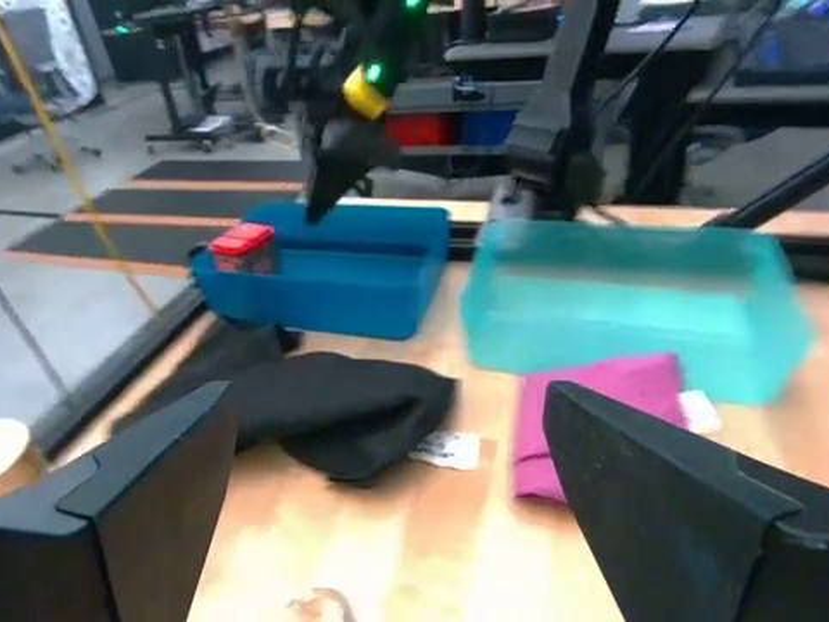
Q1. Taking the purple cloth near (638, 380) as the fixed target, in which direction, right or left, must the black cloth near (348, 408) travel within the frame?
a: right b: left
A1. a

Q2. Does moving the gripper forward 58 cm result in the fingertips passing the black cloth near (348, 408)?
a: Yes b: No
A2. a

